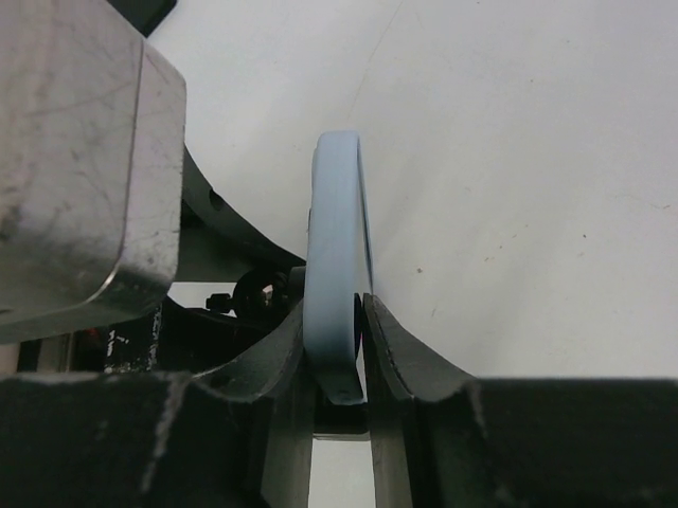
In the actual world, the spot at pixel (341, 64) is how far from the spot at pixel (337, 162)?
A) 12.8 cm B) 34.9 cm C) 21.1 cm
B) 34.9 cm
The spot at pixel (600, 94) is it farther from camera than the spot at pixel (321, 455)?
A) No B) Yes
B) Yes
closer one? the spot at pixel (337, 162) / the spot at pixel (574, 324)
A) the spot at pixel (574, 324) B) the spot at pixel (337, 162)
B) the spot at pixel (337, 162)
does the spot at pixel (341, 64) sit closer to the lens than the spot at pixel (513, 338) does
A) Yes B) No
B) No
